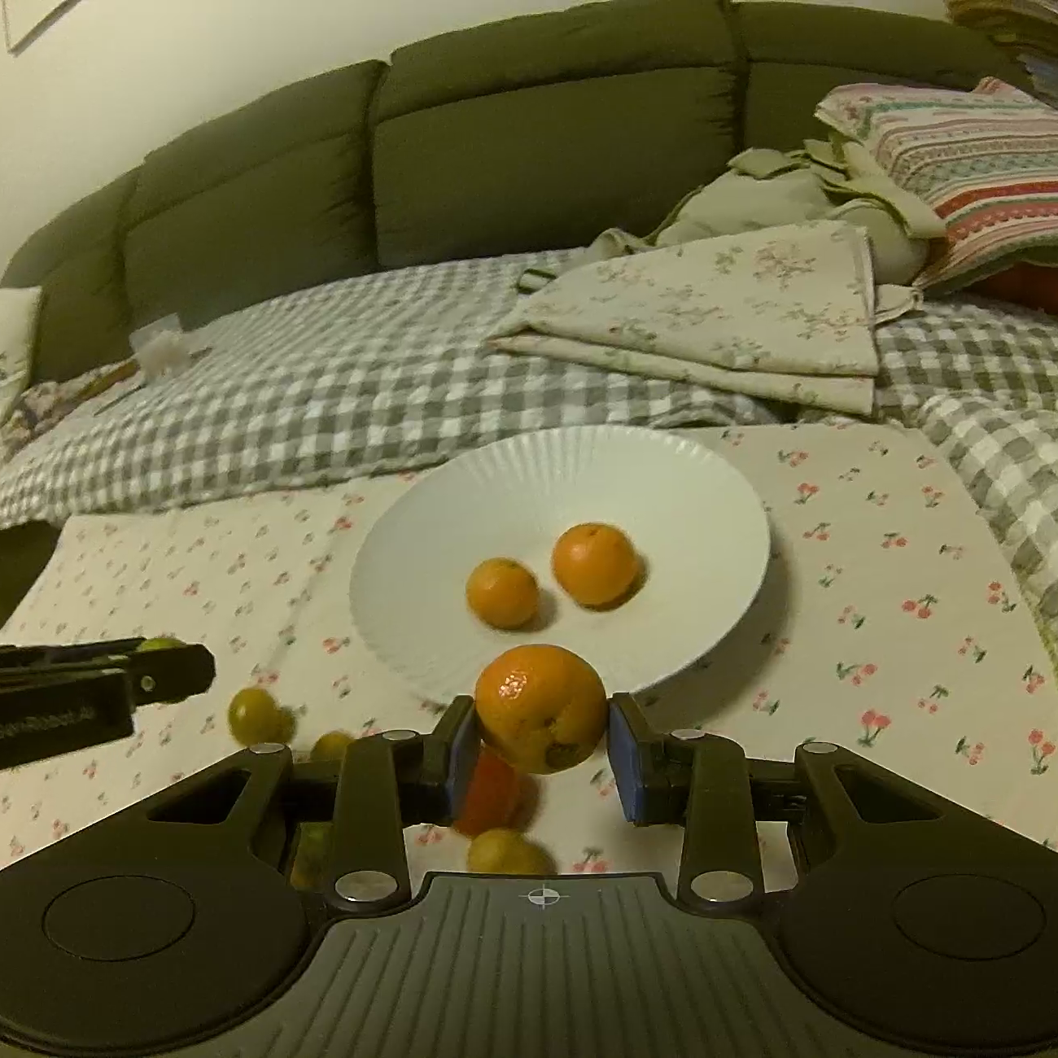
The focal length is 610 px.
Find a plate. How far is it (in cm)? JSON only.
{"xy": [696, 519], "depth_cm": 31.2}
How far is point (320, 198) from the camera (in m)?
0.82
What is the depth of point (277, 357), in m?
0.55
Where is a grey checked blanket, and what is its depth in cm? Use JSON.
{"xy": [1043, 468], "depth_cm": 24.3}
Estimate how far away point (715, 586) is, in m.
0.27
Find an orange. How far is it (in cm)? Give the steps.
Location: (542, 703)
Edges: (526, 645), (558, 770)
Size in the image = √((558 − 526)² + (770 − 645)²) = 129 px
Real size ≈ 2.9 cm
Depth = focal length × real size ÷ size in the image = 610 × 2.9 ÷ 129 = 13.7 cm
